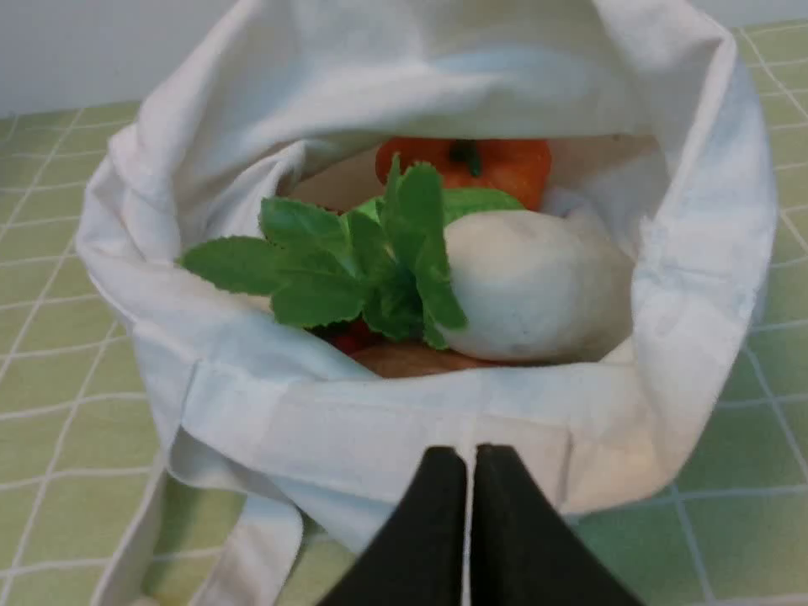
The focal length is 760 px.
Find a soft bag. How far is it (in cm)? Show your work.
Position in the image: (433, 421)
Edge pixels: (132, 338), (770, 155)
Apparent size = √((770 − 132)² + (338 − 155)²) = 664 px
Physical size ≈ 18.3 cm
Depth = focal length × physical size / apparent size = 760 × 18.3 / 664 = 20.9 cm
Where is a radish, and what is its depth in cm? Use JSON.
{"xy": [538, 281], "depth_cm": 22.3}
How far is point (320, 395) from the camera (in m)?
0.205
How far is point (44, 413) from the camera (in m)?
0.323
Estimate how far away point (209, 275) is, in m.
0.189
